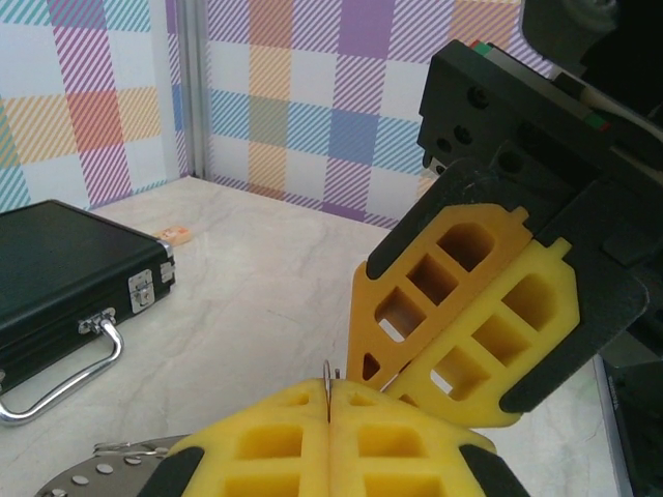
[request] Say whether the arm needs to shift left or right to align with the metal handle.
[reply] Left.
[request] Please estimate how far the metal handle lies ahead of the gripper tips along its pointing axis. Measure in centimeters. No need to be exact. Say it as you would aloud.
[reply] Sixteen centimetres.
